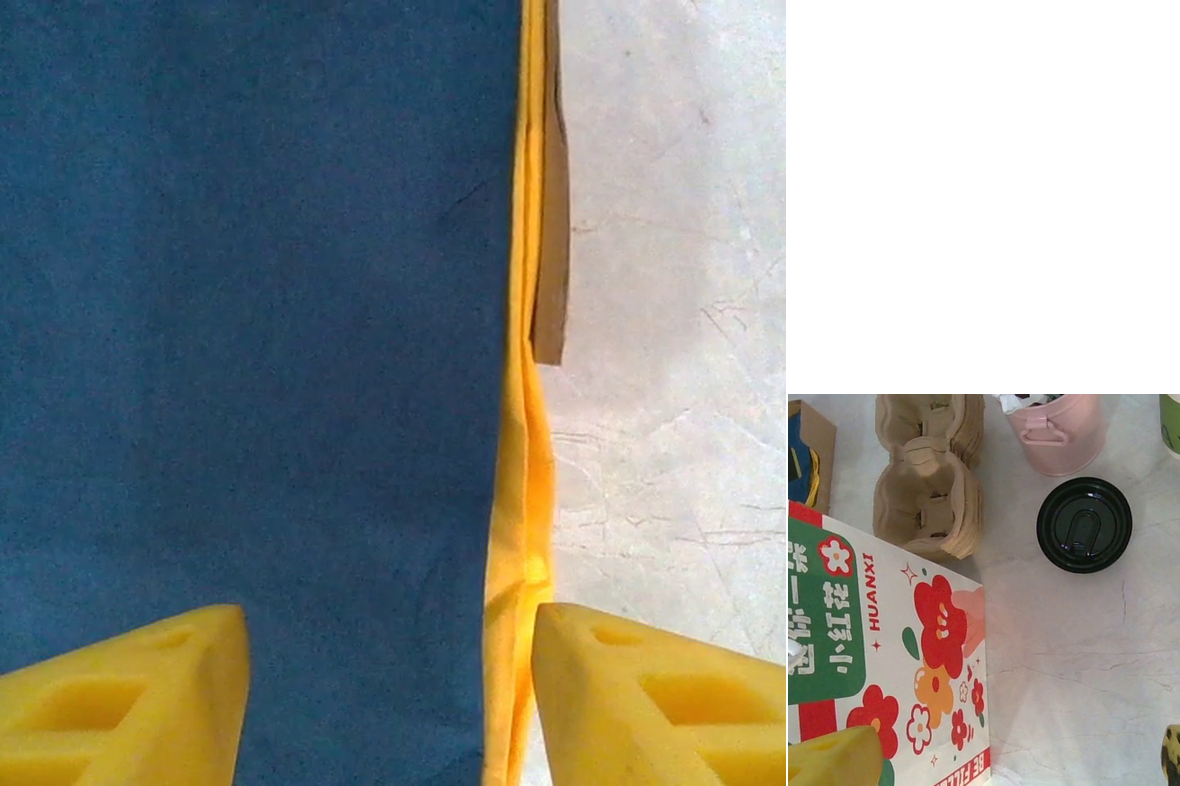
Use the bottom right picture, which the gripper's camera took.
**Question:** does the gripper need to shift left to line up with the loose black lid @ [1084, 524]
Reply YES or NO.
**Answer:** NO

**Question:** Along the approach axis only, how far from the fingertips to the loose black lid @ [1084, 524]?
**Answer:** 28.6 centimetres

